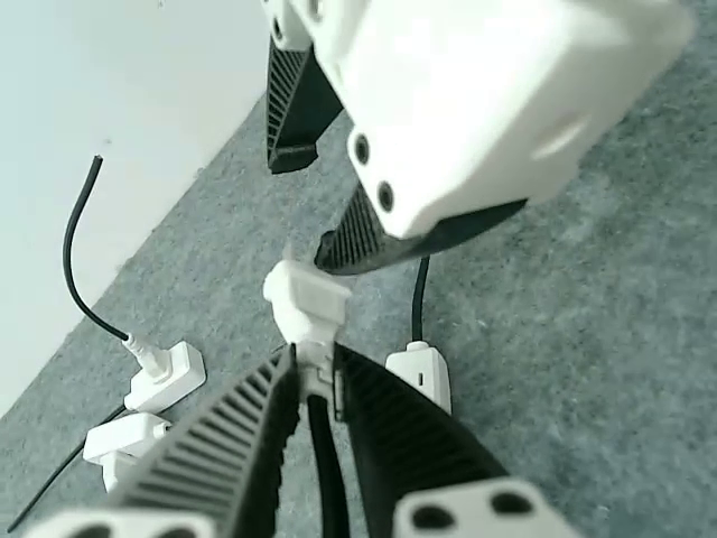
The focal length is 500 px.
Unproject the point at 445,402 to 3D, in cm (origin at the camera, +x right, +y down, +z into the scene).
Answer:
(4.2, 6.3, 23.9)

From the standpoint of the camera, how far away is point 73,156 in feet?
1.430

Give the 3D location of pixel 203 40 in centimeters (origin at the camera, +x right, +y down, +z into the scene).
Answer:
(-14.8, -22.1, 48.9)

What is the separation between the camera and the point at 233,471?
83mm

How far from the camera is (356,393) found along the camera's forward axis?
0.344ft

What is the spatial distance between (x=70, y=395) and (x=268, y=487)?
39.2 cm

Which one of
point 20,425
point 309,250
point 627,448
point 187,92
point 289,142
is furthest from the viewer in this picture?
point 187,92

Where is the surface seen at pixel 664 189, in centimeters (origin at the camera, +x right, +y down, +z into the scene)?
(15.5, -4.0, 25.5)

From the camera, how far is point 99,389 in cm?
39.7

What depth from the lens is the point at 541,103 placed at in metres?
0.067

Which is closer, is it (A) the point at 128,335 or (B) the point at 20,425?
(A) the point at 128,335

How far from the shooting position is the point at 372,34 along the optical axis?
0.079m

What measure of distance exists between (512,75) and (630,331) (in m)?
0.198

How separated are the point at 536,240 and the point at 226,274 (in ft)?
0.776

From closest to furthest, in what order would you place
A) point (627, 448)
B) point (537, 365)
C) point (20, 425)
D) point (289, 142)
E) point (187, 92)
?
point (289, 142) → point (627, 448) → point (537, 365) → point (20, 425) → point (187, 92)

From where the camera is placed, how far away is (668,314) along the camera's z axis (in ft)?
0.729

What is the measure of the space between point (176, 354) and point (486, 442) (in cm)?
21.3

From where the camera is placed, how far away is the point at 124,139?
0.462 metres

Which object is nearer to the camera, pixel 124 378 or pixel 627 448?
pixel 627 448

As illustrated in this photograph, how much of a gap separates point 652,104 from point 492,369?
18.0 cm

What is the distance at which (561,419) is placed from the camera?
220mm
